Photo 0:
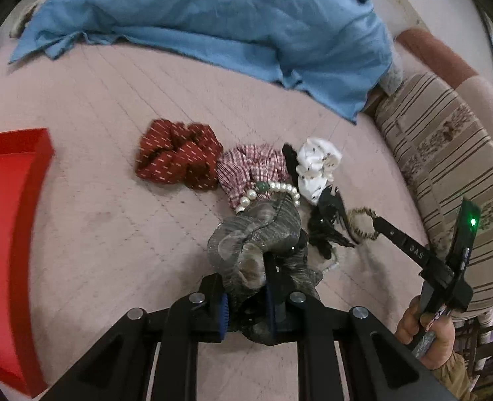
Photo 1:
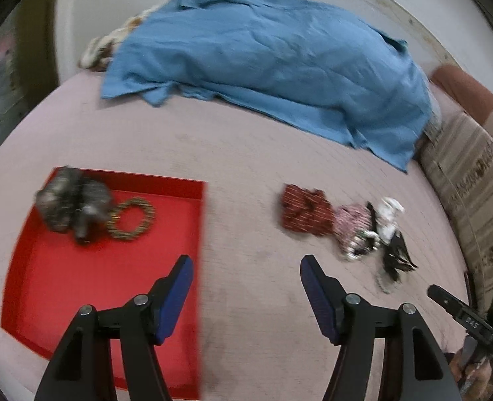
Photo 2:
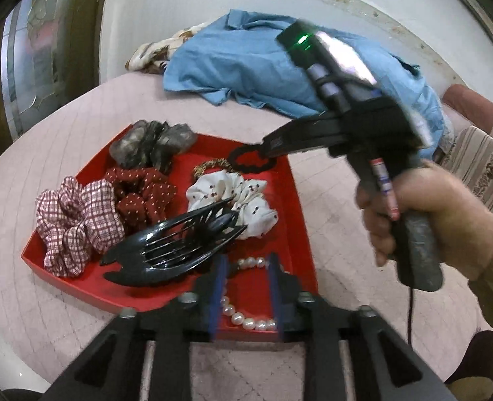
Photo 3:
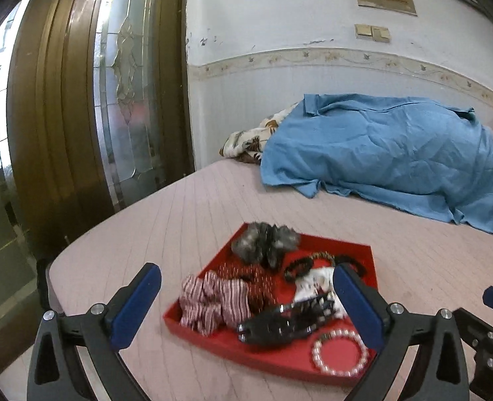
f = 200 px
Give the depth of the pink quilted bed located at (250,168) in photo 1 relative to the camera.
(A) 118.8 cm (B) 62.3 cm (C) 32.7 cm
(C) 32.7 cm

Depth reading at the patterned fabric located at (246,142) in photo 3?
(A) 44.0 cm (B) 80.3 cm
(B) 80.3 cm

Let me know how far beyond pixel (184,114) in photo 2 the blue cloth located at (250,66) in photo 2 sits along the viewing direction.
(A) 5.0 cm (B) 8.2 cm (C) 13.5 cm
(B) 8.2 cm

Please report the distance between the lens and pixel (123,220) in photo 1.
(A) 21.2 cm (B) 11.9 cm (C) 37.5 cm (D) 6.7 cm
(A) 21.2 cm

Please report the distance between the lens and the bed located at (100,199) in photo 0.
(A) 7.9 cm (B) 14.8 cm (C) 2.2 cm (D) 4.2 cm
(B) 14.8 cm

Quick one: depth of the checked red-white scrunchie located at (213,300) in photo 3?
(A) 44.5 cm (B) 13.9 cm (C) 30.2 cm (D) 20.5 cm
(D) 20.5 cm

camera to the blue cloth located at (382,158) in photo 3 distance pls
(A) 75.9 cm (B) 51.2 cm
(B) 51.2 cm

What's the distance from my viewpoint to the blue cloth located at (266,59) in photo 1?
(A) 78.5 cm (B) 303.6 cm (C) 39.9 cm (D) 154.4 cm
(C) 39.9 cm

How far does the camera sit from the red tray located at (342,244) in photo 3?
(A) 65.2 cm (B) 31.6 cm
(B) 31.6 cm

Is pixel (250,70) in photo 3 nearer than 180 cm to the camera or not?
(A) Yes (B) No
(A) Yes

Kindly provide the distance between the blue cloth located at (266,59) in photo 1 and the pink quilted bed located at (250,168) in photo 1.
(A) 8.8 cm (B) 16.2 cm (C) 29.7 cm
(C) 29.7 cm

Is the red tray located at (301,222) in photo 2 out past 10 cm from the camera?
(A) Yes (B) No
(A) Yes

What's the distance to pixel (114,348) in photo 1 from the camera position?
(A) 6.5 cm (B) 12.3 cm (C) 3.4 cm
(B) 12.3 cm

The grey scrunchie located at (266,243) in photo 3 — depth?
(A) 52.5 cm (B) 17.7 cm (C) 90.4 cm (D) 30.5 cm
(D) 30.5 cm

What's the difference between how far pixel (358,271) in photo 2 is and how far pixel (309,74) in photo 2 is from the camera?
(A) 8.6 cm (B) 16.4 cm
(A) 8.6 cm

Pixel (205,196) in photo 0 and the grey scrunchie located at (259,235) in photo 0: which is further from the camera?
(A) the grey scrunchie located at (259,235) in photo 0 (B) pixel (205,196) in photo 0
(B) pixel (205,196) in photo 0

